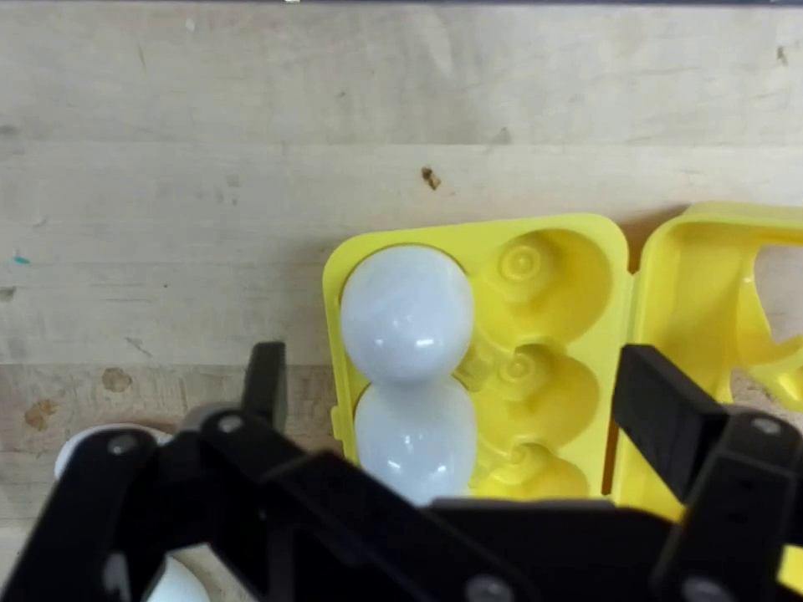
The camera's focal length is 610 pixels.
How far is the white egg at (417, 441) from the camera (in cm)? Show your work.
True span: about 4.3 cm
Endpoints: (356, 448), (476, 436)
Span in the image = sqrt((476 - 356)^2 + (448 - 436)^2) = 121 px
Depth = focal length * true span / span in the image = 610 * 4.3 / 121 = 21.7 cm
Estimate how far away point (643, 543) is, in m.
0.089
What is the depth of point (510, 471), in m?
0.270
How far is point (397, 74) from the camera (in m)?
0.205
